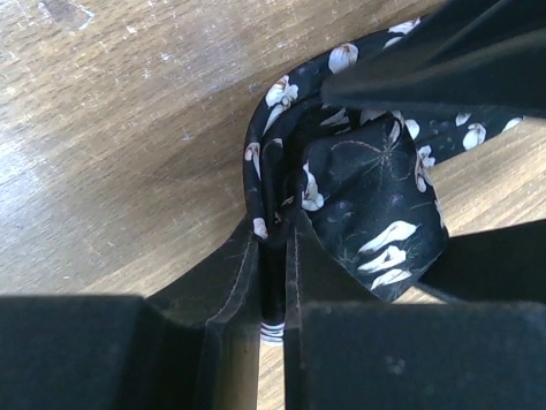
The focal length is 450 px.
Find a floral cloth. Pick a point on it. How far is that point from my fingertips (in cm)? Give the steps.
Where the fingertips would meet: pixel (278, 219), depth ≈ 14.9 cm
Floral cloth: pixel (353, 167), depth ≈ 14.0 cm
Ahead = object depth − fingertip depth = 14.0 − 14.9 = -0.9 cm
Right of the fingertips ≈ 2.3 cm
Down from the fingertips ≈ -1.7 cm
Straight-line distance = √(ahead² + right² + down²) = √((-0.9)² + 2.3² + (-1.7)²) = 3.0 cm
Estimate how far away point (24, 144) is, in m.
0.127
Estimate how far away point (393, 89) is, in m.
0.115
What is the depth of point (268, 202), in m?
0.135
